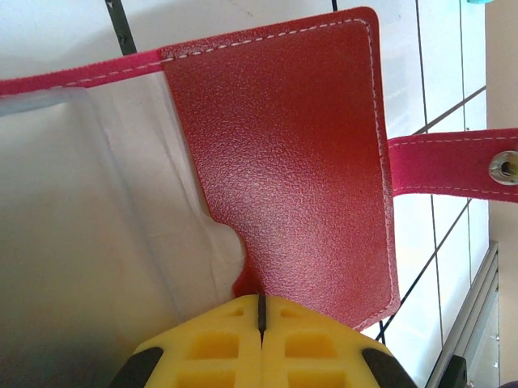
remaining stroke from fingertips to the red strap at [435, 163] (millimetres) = 27
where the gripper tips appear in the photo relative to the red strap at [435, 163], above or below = below
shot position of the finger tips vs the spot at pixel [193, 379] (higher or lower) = higher
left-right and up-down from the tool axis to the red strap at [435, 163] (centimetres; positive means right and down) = (5.5, -3.6)
